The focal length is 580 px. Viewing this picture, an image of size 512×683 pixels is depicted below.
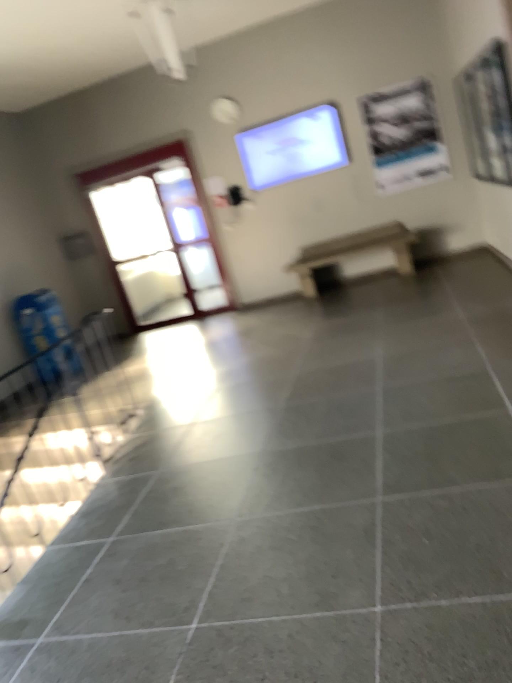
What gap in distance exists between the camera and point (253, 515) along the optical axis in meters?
2.73

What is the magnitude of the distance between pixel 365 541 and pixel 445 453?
0.71 meters

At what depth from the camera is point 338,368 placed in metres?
4.36

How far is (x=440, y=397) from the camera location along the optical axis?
133 inches

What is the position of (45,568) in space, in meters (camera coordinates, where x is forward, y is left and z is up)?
(2.83, 1.04, -1.12)

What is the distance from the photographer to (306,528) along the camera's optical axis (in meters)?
2.50

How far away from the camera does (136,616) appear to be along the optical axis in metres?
2.28

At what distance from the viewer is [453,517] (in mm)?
2277

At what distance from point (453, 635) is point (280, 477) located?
136 centimetres

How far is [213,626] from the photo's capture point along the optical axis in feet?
6.86

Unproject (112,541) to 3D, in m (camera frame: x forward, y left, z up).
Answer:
(2.89, 0.73, -1.02)

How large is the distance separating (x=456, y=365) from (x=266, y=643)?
2377mm

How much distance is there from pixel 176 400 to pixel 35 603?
7.57 ft

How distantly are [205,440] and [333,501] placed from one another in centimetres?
137

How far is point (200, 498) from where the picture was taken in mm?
3061

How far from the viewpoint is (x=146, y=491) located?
336cm

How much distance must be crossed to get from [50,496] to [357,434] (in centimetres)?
272

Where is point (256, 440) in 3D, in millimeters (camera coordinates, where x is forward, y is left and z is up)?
(3576, 6, -626)
